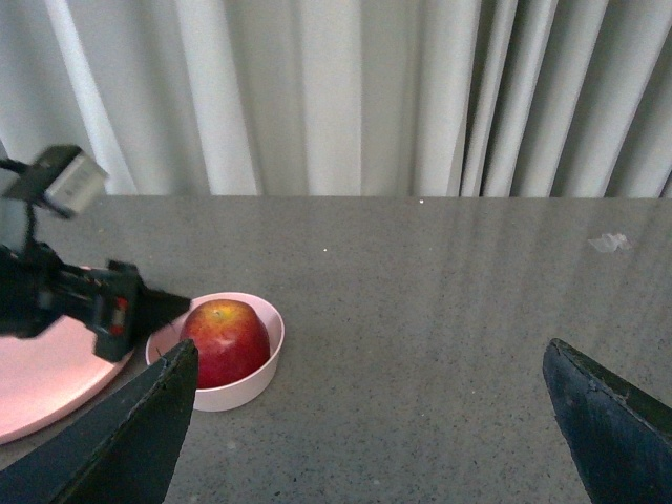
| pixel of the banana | Not in frame. |
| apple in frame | YES. |
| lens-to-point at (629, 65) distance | 57.2 centimeters. |
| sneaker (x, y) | No sneaker in view. |
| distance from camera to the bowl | 34.6 centimeters. |
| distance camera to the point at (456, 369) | 39.5 centimeters. |
